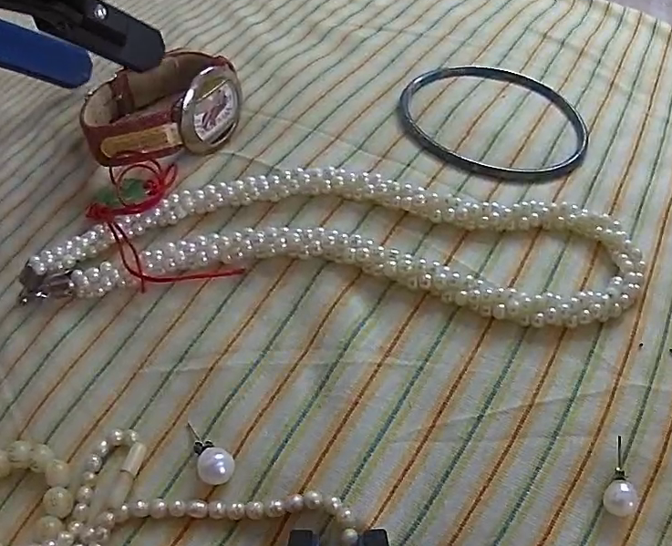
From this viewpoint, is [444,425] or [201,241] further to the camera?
[201,241]

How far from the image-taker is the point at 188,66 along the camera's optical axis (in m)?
0.210

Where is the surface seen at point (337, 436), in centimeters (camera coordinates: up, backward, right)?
(-3.7, -12.4, 0.0)

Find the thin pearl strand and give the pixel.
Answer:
[203,509]

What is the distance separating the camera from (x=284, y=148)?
0.620 ft

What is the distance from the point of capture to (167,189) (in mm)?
172

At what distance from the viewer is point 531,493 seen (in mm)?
114

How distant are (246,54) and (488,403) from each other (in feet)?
0.598

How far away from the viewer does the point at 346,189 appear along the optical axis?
16.7 centimetres

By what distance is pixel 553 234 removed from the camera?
16.0 centimetres

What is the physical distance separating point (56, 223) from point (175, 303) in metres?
0.064

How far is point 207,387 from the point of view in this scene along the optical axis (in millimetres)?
135

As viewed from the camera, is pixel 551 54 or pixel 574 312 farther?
pixel 551 54

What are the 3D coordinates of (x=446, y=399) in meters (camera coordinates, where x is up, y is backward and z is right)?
(-0.029, -0.129, 0.026)

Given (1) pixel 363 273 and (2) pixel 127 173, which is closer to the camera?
(1) pixel 363 273

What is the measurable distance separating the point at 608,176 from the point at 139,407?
0.165m

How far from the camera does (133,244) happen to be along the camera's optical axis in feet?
0.550

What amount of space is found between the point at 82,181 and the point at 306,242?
0.095 m
